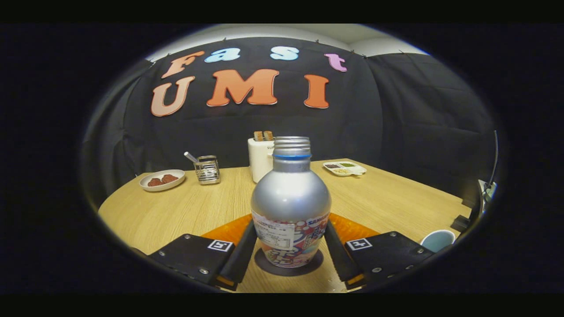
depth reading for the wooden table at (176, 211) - 23.0cm
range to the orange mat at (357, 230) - 9.8cm
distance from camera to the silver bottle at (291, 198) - 9.4cm
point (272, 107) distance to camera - 57.0cm
